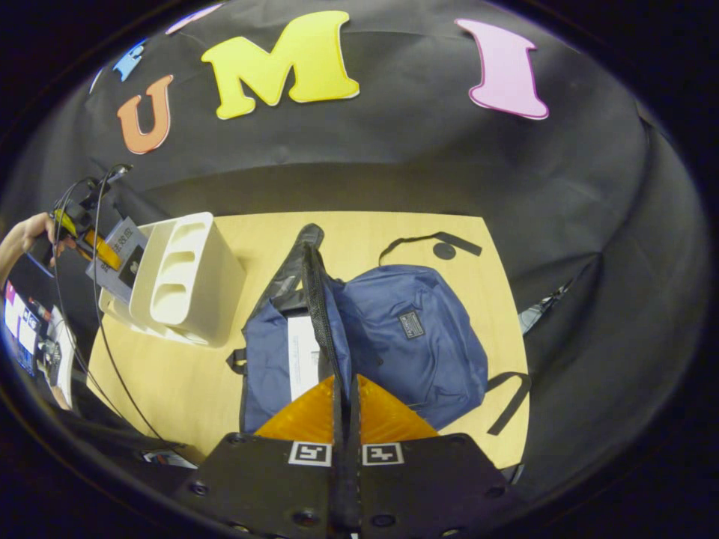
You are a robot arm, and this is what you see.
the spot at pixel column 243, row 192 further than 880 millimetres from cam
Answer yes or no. No.
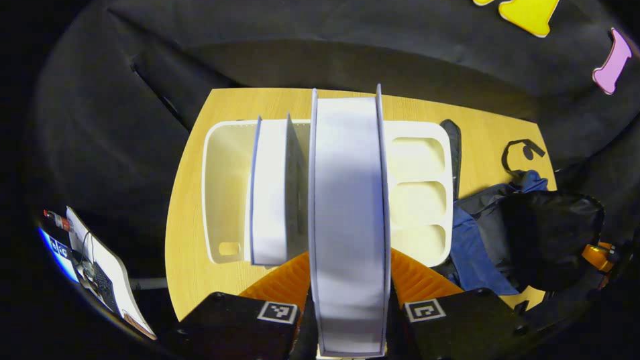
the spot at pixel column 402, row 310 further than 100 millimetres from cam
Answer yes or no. No.
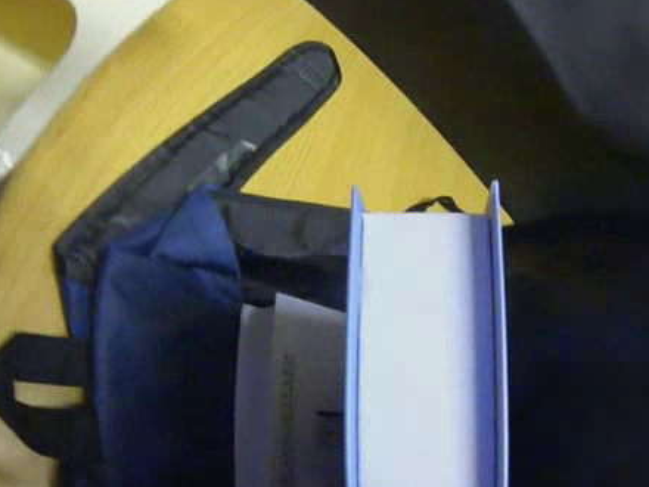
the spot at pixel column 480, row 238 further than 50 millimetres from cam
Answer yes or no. Yes.
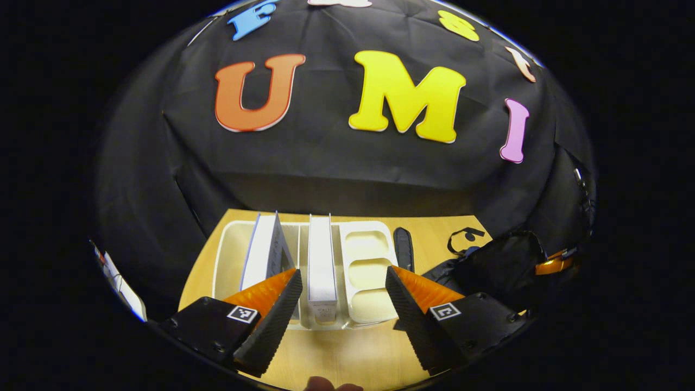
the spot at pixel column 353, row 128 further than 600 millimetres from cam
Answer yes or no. No.
